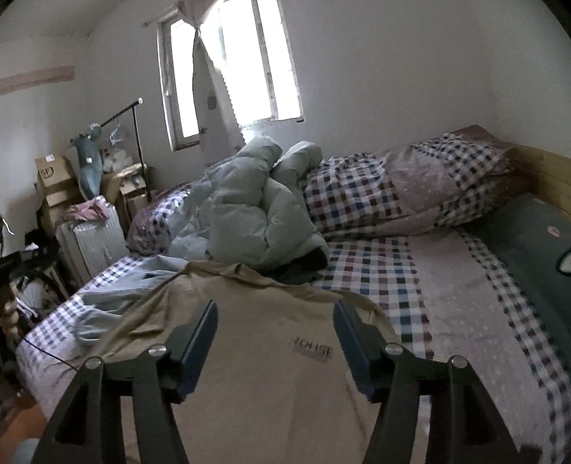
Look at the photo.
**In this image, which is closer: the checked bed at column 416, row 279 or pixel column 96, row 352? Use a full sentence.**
Depth-wise, of the checked bed at column 416, row 279 and pixel column 96, row 352, the nearer is pixel column 96, row 352.

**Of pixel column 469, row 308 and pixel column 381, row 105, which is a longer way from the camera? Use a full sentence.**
As for pixel column 469, row 308 and pixel column 381, row 105, the farther away is pixel column 381, row 105.

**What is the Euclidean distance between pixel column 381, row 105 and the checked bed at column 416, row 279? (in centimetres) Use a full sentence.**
The vector from pixel column 381, row 105 to the checked bed at column 416, row 279 has a length of 94.1 centimetres.

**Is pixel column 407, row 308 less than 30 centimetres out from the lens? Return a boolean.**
False

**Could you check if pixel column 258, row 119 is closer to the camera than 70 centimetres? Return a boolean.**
False

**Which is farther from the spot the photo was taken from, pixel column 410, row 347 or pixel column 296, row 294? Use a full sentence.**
Looking at pixel column 410, row 347 and pixel column 296, row 294, the one further back is pixel column 296, row 294.

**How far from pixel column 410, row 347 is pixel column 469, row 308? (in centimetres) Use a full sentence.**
Taking depth into account, pixel column 469, row 308 and pixel column 410, row 347 are 20.3 centimetres apart.

